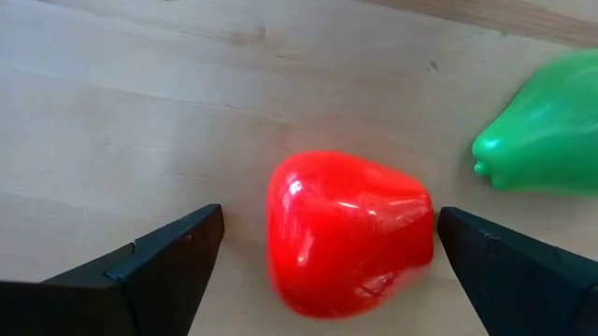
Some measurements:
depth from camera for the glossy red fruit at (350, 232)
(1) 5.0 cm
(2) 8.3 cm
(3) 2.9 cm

2

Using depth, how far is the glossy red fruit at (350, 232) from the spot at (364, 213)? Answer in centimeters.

0.7 cm.

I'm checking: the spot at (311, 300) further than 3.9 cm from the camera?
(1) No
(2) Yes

2

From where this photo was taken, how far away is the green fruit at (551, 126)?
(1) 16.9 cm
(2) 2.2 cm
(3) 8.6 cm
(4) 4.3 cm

3

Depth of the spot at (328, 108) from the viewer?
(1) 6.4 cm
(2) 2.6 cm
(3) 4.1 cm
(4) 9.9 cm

4

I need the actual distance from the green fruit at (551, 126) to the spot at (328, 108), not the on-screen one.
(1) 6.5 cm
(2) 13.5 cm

1

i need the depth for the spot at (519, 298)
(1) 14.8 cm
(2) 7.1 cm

2

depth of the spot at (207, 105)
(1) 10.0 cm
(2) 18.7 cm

1

